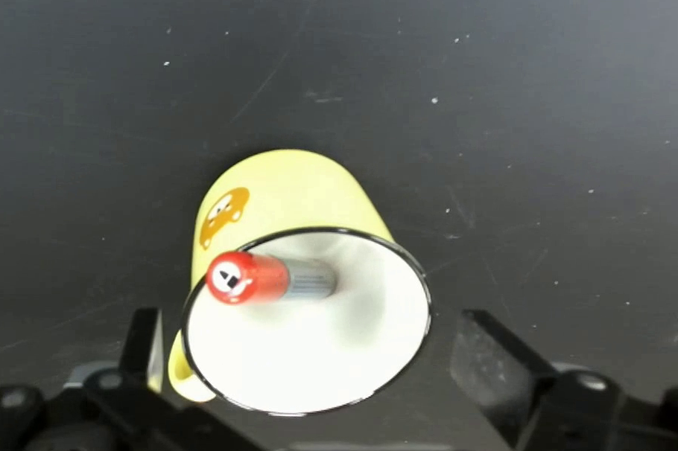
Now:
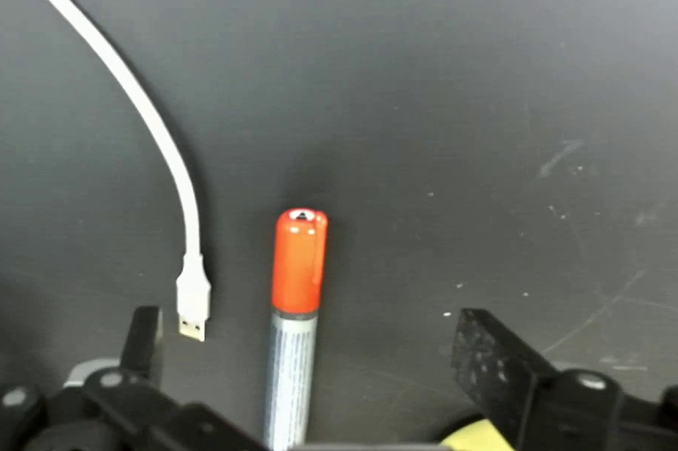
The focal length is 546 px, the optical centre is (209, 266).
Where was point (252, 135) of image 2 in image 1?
out of view
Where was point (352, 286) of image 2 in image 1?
[76, 42]
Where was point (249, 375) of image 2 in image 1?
[11, 155]
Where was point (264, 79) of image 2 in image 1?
out of view
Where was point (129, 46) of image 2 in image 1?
out of view
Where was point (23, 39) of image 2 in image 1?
out of view
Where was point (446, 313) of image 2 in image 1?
[166, 61]
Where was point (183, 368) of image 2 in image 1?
out of view
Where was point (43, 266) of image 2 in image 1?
out of view
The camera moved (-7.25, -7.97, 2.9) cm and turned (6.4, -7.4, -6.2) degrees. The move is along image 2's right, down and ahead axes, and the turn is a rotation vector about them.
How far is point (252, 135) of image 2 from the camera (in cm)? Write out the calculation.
Same point in image 1: out of view, so can't triangulate
Depth ≈ 19.2 cm
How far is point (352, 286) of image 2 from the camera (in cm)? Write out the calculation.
Same point in image 1: (76, 42)
Lens distortion: small
Corrected for the turn = (76, 42) rotated by (-6.4, 7.4, 6.2) degrees = (173, 106)
Parallax in y = 106 - 286 = -180 px
Pixels from centre = 106 - 266 = -160 px
Depth = (focal length · move down - pixels from centre · move ahead) / parallax = (546 · (-7.97) - (-160) · 2.9) / (-180) = (-4351.62 - (-464)) / (-180) = -3887.62 / (-180) = 21.6 cm
